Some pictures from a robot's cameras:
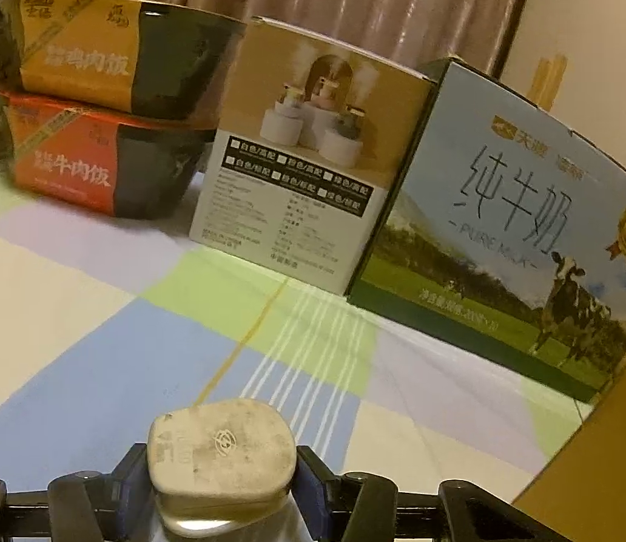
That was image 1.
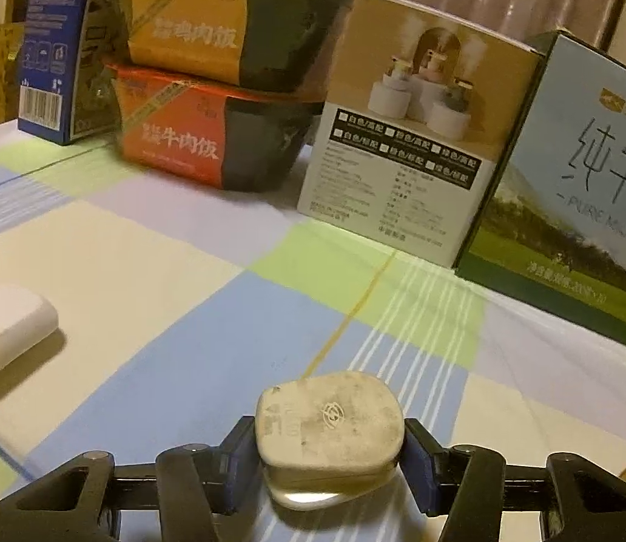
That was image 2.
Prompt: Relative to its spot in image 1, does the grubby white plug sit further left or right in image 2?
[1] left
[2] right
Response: 2

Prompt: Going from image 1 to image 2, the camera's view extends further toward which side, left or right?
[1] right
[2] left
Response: 2

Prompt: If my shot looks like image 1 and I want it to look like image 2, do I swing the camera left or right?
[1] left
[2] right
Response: 1

